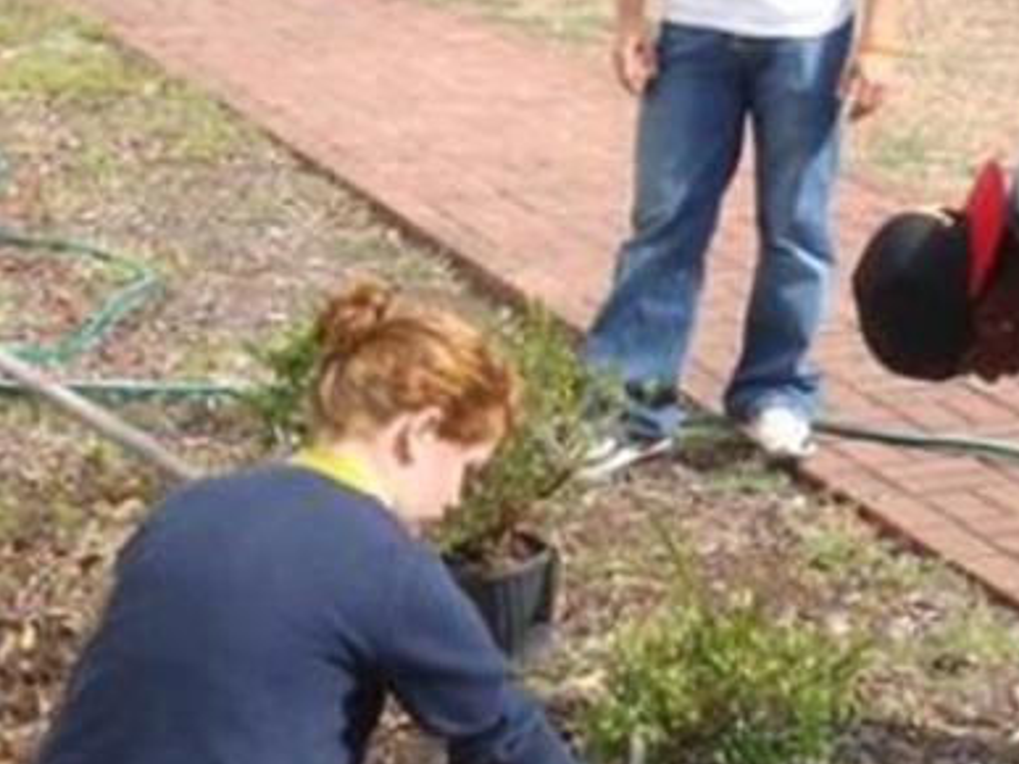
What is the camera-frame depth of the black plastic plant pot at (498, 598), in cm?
507.0
